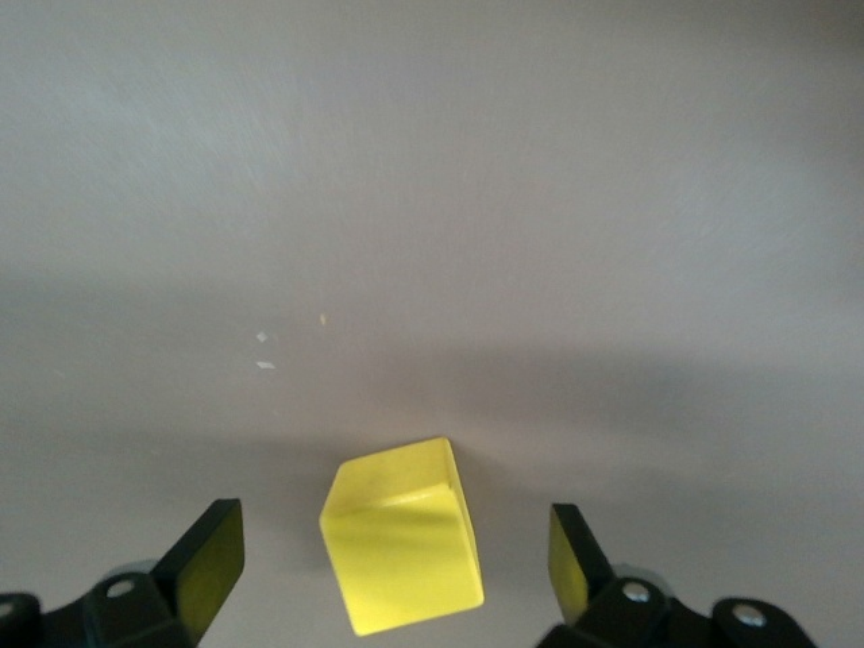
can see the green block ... N
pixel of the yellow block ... x=401, y=533
